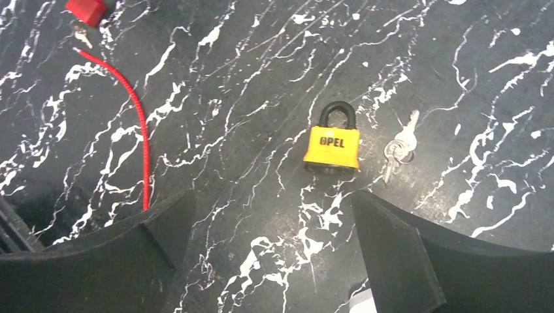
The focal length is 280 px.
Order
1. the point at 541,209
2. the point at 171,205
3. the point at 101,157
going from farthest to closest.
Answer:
the point at 101,157 → the point at 541,209 → the point at 171,205

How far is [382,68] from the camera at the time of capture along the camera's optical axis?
0.880 feet

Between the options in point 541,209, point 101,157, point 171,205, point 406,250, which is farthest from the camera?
point 101,157

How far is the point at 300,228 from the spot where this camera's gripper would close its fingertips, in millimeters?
147

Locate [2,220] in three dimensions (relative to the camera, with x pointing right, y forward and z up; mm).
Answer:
(-378, 386, -84)

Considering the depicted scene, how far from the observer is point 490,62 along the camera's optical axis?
24.6cm

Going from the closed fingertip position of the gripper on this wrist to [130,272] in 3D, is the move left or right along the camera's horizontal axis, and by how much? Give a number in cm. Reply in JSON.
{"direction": "left", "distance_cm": 4.2}

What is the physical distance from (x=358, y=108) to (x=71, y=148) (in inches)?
13.93

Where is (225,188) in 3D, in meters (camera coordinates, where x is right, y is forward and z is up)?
(-0.056, 0.305, -0.031)

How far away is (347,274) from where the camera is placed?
0.896 feet

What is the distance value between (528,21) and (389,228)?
26.5cm

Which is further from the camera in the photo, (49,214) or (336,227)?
(49,214)

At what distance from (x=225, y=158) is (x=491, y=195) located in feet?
0.828

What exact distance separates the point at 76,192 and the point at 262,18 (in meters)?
0.310

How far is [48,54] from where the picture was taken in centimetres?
36.9

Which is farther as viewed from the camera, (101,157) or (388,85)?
(101,157)

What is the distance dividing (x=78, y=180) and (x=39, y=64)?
6.60 inches

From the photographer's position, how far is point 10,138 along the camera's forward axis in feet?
1.261

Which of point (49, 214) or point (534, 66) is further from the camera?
point (49, 214)

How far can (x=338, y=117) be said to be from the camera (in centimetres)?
27.8

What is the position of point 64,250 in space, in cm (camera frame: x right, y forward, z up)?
(-5.5, 7.2, -2.3)

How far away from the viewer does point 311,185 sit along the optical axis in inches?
11.12

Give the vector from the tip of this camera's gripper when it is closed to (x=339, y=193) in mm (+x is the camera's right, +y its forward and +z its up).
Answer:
(62, 127, -14)

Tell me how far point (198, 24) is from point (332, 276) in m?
0.305

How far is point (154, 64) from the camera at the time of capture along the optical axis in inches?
12.97

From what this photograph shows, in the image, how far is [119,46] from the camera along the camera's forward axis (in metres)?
0.342

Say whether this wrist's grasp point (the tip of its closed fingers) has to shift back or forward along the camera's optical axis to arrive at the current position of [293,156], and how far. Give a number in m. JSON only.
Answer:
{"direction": "forward", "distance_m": 0.139}
